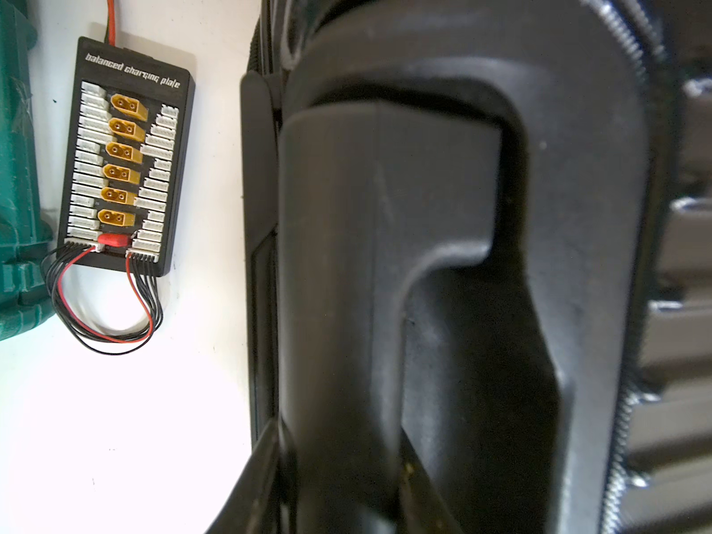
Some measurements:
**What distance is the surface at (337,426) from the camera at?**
2.5 inches

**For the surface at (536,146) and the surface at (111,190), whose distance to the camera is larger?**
the surface at (111,190)

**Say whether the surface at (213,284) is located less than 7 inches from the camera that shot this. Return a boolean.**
false

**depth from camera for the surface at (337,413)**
2.5 inches

